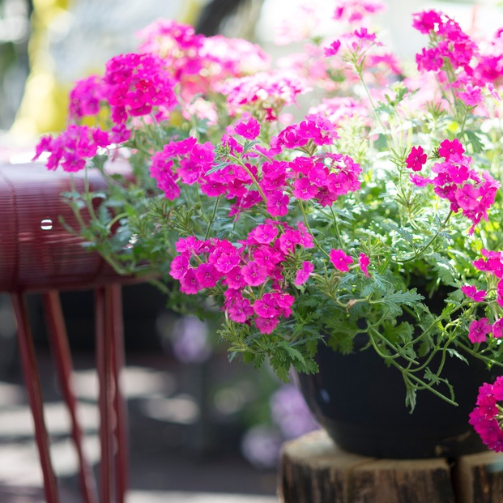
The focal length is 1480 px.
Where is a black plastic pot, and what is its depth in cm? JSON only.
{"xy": [384, 408], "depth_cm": 136.3}
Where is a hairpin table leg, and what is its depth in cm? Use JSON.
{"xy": [121, 473], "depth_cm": 173.6}
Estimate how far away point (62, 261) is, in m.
1.438
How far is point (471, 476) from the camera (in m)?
1.394
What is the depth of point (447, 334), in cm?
122.9
